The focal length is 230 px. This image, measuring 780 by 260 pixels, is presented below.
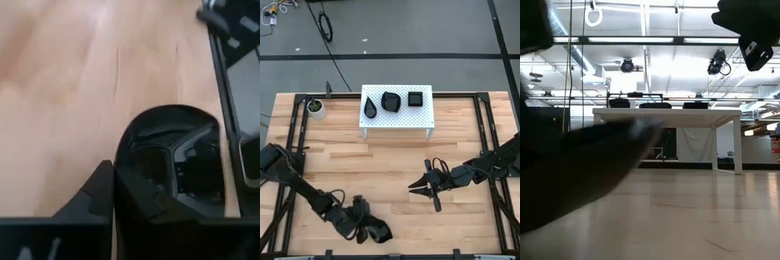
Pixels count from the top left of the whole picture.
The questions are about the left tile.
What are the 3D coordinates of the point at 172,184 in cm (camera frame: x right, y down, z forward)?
(2.2, 2.8, 12.5)

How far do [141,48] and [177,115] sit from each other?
13.3 cm

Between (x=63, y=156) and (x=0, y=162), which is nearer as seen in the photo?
(x=0, y=162)

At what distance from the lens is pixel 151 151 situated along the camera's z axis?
124mm

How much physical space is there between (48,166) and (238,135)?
0.183 meters

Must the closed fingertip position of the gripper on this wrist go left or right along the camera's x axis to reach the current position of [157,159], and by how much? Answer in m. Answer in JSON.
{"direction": "right", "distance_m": 0.021}

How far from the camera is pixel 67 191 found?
0.129m

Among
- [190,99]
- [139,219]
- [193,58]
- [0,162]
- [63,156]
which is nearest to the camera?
[139,219]

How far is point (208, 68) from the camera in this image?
300 mm

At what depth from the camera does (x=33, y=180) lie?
0.400 feet

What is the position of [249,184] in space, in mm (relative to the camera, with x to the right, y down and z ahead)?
(93, 43, 200)

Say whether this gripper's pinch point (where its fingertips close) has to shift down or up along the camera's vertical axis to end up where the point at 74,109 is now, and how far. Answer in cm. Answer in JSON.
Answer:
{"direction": "up", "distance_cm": 3.5}

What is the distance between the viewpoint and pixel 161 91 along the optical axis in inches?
8.84

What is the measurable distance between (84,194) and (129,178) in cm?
2.0

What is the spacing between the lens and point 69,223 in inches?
1.34

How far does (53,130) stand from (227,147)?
0.163 metres

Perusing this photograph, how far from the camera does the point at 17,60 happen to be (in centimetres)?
15.4

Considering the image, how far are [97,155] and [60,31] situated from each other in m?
0.115

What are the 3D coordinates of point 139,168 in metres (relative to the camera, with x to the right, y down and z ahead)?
(0.004, 0.019, 0.119)

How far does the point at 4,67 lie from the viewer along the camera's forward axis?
0.478ft

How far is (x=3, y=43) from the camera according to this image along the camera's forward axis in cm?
15.5

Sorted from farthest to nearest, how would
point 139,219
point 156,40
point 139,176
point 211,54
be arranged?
point 211,54, point 156,40, point 139,176, point 139,219

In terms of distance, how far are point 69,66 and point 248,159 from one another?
0.165 metres

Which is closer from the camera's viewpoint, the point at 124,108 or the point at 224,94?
the point at 124,108

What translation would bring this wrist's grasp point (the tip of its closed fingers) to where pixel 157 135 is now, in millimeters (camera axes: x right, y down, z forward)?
(21, -17, 19)

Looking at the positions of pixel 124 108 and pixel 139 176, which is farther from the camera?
pixel 124 108

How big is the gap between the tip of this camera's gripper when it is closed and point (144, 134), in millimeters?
28
